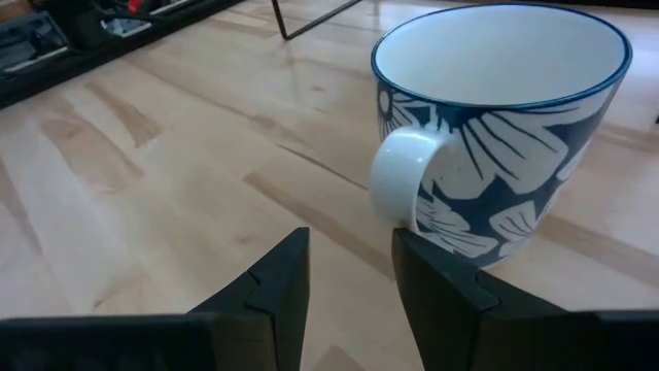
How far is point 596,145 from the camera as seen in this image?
0.218 meters

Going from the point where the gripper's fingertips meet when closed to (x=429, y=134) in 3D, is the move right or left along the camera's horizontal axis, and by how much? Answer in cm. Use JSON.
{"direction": "right", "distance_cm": 2.0}

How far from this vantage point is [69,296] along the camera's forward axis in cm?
20.6

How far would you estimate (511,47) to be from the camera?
14.6cm

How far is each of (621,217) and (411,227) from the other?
0.152 meters

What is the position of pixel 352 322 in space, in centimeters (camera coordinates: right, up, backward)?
(1.2, -6.8, -16.4)

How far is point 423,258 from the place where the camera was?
8.4cm

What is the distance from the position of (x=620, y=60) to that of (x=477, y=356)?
0.342 feet

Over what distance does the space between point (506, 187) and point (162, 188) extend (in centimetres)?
24.6

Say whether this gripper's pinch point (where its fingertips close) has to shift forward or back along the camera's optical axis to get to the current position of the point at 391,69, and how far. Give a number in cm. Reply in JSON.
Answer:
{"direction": "forward", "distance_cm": 2.6}

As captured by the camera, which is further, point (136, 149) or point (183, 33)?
point (183, 33)

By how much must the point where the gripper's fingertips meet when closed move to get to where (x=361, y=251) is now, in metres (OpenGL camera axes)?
(0.009, -0.021, -0.083)

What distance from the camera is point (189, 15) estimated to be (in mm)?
572

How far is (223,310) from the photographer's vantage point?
0.057 meters

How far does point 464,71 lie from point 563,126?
0.243ft

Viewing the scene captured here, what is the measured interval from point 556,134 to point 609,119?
0.628 feet

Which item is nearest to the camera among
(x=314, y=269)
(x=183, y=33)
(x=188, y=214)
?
(x=314, y=269)

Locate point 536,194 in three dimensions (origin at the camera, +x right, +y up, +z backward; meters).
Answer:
(0.073, -0.004, -0.116)

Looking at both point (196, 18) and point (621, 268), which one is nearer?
point (621, 268)

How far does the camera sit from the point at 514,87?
15.5 centimetres

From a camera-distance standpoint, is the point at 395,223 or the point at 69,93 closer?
the point at 395,223

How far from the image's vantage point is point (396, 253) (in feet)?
0.339

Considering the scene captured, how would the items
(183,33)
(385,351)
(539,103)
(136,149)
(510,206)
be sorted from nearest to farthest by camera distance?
1. (539,103)
2. (510,206)
3. (385,351)
4. (136,149)
5. (183,33)

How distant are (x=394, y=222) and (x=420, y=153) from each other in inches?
0.98

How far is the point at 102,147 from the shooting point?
0.328m

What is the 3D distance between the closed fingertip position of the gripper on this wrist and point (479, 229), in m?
0.050

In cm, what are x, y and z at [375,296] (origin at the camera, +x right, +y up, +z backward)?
(2.5, -5.8, -17.2)
